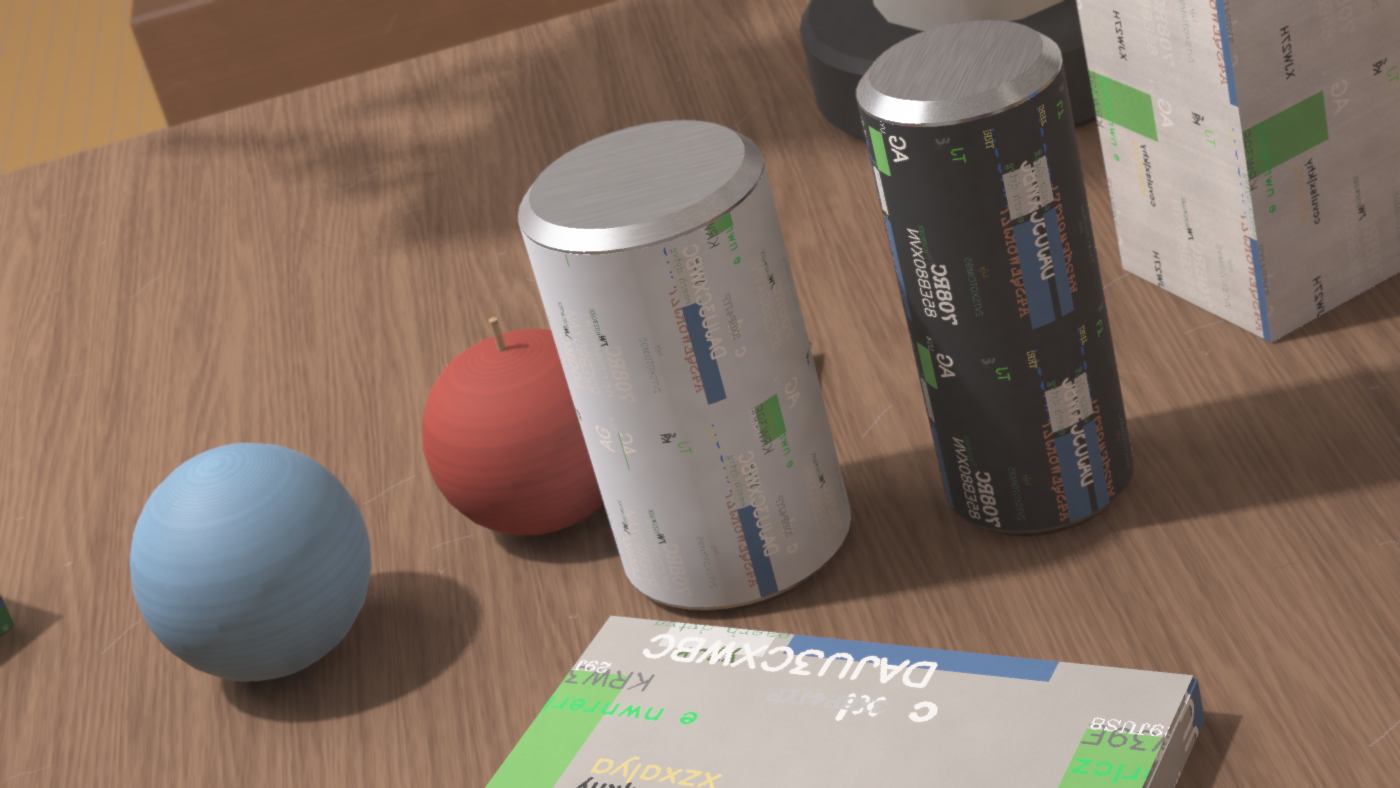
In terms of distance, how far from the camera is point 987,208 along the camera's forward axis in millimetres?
658

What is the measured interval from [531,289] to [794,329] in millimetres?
231

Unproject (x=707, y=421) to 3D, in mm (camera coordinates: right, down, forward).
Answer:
(2, 7, 683)

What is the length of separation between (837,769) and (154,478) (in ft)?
1.039

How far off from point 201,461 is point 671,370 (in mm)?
141

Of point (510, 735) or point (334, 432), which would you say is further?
point (334, 432)

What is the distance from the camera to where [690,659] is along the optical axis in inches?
26.81

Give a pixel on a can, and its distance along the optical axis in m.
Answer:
(688,363), 0.674 m

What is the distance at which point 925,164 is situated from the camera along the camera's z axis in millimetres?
656

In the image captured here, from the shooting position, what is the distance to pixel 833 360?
0.820 metres

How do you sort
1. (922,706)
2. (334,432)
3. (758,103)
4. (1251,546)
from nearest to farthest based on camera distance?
(922,706), (1251,546), (334,432), (758,103)

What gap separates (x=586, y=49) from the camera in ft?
3.534

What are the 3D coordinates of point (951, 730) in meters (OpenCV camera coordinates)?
(0.061, 0.081, 0.632)

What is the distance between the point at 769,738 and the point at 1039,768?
0.231 feet

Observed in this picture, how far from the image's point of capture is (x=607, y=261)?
25.94 inches

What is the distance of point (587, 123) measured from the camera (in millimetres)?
1015

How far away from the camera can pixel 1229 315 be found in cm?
78.2

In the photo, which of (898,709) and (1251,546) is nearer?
(898,709)
